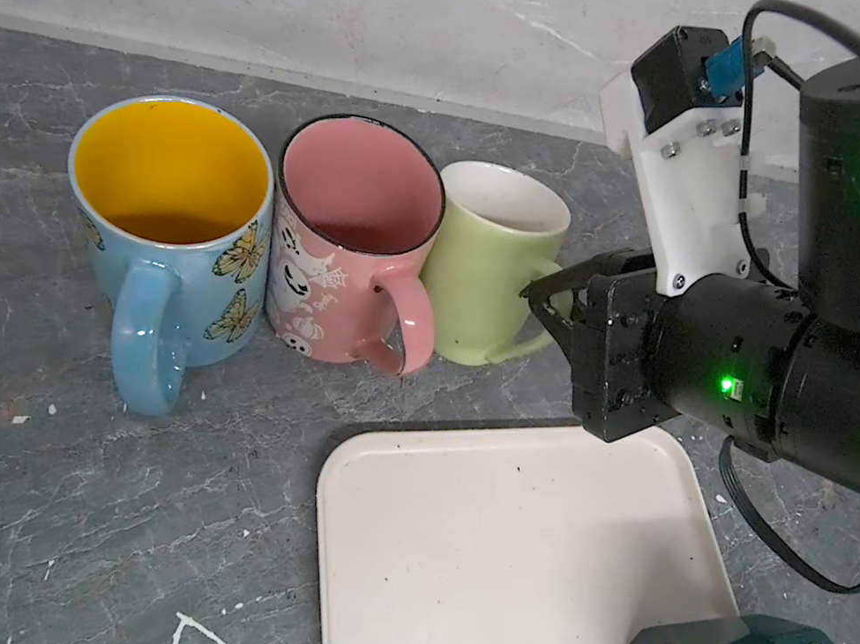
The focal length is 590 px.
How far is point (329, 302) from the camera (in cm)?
32.1
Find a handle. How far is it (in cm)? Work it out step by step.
Pixel: (144, 354)
Edge pixels: (146, 261), (146, 415)
Size in pixels = 415 - 261 = 154 px
True size ≈ 7.1 cm
Distance = focal length × true size / size in pixels = 590 × 7.1 / 154 = 27.2 cm
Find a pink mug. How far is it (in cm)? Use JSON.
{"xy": [362, 182], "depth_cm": 34.8}
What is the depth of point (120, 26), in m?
0.452
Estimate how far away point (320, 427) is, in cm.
36.1
